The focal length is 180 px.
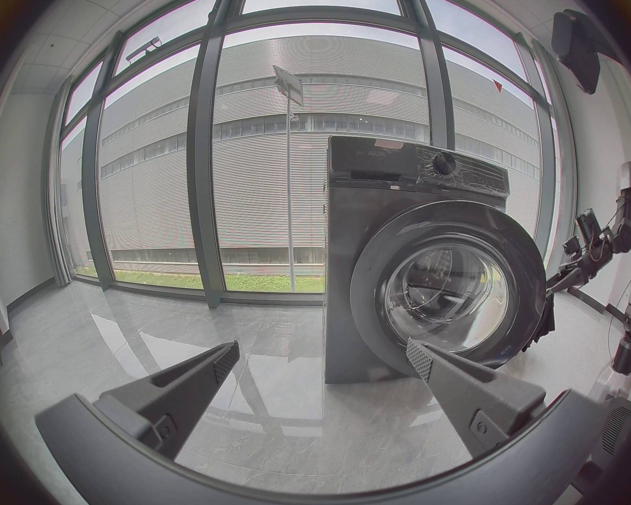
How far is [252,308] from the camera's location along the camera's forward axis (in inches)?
44.58

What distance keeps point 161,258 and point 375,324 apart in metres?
1.575

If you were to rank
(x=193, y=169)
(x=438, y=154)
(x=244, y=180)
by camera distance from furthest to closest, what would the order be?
1. (x=244, y=180)
2. (x=193, y=169)
3. (x=438, y=154)

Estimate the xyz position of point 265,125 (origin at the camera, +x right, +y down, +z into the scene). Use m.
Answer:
(-0.302, -0.760, 0.913)

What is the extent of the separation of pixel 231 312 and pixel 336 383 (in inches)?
31.46

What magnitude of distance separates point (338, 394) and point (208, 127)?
5.101ft

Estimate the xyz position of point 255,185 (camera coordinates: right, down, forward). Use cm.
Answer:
(-36.6, -40.8, 102.6)

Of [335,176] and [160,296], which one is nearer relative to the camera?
[335,176]

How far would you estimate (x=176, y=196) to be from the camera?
1.032 metres

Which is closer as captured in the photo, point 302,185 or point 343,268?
point 343,268

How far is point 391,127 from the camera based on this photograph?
2.928 ft

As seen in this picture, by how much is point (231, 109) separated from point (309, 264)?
44.33 inches

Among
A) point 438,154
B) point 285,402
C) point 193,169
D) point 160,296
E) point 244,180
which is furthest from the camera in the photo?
point 160,296

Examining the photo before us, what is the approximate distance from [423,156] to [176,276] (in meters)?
1.666

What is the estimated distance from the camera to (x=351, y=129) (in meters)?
0.907

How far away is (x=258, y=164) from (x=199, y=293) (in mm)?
1021

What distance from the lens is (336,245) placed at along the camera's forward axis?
0.435 meters

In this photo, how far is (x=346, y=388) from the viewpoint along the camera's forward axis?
592mm

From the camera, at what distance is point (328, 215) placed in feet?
1.358

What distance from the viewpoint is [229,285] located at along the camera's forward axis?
4.025 ft

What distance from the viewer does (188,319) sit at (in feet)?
3.182

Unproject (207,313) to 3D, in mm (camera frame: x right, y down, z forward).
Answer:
(-720, 402, 1050)

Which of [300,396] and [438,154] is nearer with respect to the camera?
[438,154]
